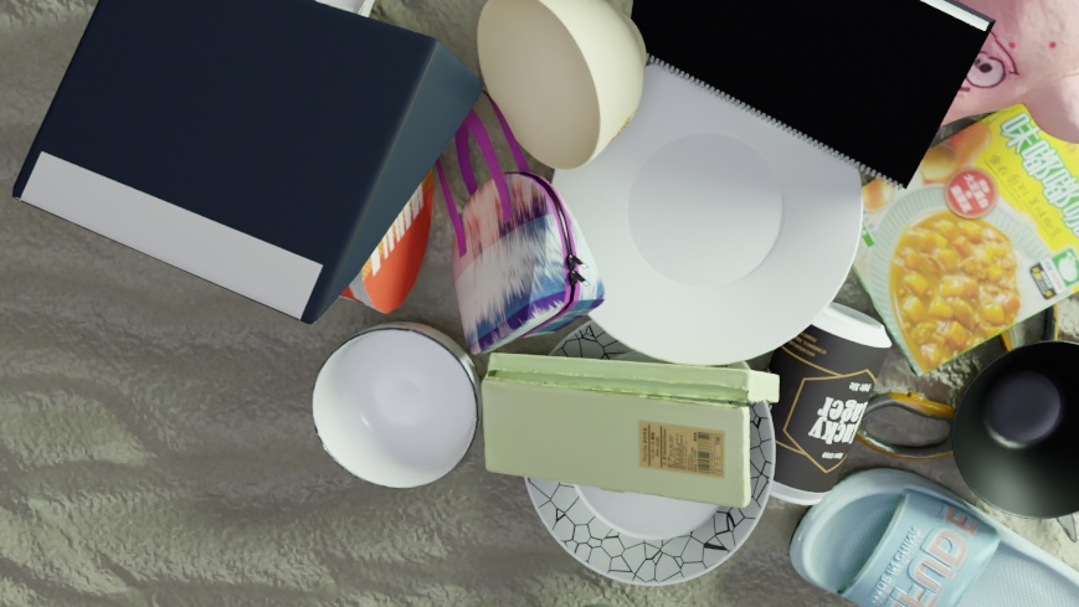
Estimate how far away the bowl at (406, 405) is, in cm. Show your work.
Edge pixels: (312, 405), (479, 405)
Actual size ≈ 11.6 cm
Apparent size = 479 - 312 = 167 px
Focal length ≈ 1140 px
Depth = focal length * actual size / apparent size = 1140 * 11.6 / 167 = 79.2 cm
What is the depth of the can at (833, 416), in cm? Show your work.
Edge pixels: (852, 307), (776, 498)
Actual size ≈ 14.0 cm
Apparent size = sqrt((852 - 776)^2 + (498 - 307)^2) = 206 px
Depth = focal length * actual size / apparent size = 1140 * 14.0 / 206 = 77.5 cm
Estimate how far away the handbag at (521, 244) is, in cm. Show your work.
Edge pixels: (469, 112), (541, 335)
Actual size ≈ 15.3 cm
Apparent size = sqrt((541 - 469)^2 + (335 - 112)^2) = 234 px
Depth = focal length * actual size / apparent size = 1140 * 15.3 / 234 = 74.5 cm
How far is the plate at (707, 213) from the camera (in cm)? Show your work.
Edge pixels: (555, 173), (823, 309)
Actual size ≈ 20.0 cm
Apparent size = sqrt((823 - 555)^2 + (309 - 173)^2) = 301 px
Depth = focal length * actual size / apparent size = 1140 * 20.0 / 301 = 75.7 cm
